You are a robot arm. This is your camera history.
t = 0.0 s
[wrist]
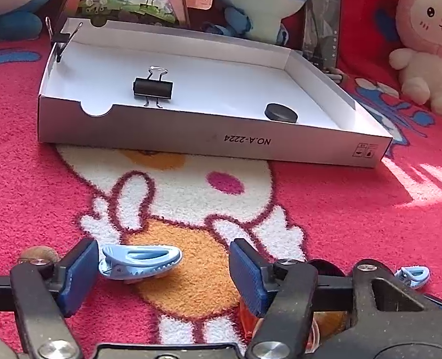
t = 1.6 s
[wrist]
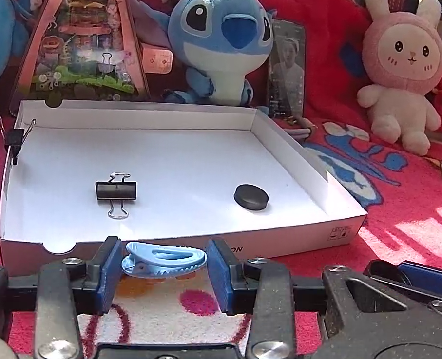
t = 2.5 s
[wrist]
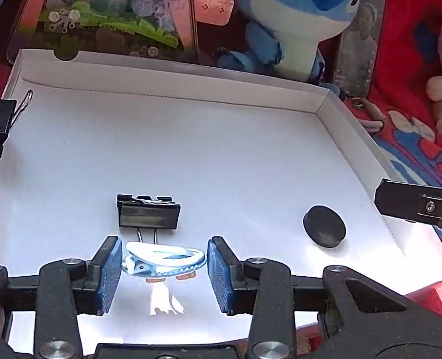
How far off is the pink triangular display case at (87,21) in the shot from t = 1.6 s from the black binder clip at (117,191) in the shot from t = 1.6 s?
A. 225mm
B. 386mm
A.

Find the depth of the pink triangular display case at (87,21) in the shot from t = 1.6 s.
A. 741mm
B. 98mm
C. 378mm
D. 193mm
C.

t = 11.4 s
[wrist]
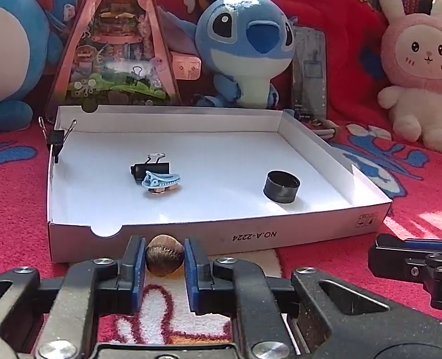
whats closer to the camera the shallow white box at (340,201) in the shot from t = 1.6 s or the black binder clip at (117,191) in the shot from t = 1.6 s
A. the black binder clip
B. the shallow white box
A.

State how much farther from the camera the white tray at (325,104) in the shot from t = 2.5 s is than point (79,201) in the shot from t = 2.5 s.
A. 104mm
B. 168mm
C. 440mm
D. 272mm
B.

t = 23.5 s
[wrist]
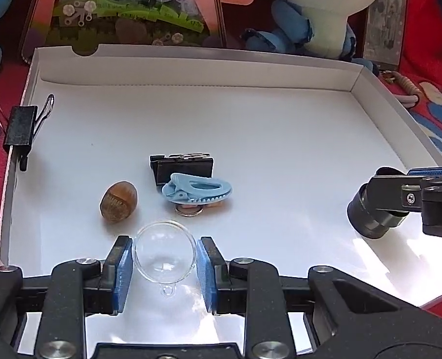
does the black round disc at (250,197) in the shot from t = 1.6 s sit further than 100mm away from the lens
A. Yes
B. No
A.

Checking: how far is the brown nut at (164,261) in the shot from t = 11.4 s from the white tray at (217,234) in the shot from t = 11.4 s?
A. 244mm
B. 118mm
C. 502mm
B.

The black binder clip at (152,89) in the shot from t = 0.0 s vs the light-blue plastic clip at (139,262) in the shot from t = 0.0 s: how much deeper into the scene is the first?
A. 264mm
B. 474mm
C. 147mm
C.

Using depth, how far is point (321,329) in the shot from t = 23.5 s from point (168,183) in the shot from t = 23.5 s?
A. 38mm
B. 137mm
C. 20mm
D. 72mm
B.

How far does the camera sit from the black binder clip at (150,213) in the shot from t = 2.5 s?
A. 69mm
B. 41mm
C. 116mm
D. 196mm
D.

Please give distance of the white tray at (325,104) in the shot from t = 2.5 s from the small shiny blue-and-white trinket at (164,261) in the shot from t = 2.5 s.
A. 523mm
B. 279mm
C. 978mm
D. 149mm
B.

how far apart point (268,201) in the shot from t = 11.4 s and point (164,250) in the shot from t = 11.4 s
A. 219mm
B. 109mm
A.

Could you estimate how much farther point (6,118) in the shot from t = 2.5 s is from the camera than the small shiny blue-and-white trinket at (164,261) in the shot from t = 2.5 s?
29mm.

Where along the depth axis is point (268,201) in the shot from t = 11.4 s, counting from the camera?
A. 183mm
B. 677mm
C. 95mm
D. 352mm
D.

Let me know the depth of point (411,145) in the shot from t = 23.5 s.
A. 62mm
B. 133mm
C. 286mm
C.

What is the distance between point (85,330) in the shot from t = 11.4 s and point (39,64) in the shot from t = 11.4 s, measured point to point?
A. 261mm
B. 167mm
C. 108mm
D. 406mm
D.

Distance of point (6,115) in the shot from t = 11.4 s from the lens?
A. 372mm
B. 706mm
A.

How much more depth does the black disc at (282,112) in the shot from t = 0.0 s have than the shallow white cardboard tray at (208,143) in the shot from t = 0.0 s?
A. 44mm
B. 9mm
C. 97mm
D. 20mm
C.

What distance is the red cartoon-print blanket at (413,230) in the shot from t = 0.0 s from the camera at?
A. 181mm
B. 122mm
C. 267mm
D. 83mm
C.

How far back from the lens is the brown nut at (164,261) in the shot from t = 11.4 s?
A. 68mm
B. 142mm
B.

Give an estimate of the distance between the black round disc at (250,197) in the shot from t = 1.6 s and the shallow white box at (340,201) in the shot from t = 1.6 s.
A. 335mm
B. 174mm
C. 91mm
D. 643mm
C.

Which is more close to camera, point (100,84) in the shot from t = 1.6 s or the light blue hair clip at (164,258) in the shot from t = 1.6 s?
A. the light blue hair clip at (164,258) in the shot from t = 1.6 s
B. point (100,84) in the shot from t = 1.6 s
A.

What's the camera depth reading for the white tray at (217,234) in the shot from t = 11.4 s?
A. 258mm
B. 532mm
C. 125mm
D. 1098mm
A.

